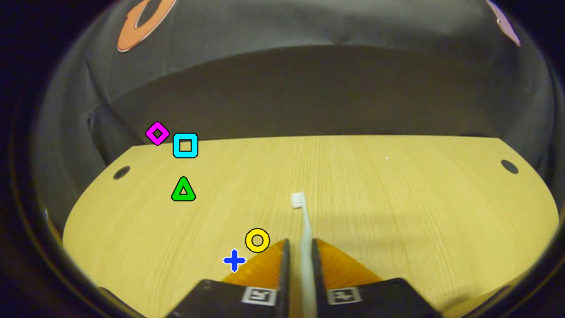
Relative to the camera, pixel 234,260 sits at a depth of 143 millimetres.
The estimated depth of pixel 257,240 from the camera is 164 millimetres.
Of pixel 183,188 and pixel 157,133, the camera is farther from pixel 157,133.
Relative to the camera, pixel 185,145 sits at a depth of 400 millimetres.
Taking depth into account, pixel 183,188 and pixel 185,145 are 190 millimetres apart.
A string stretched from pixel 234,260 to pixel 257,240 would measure 35 millimetres.
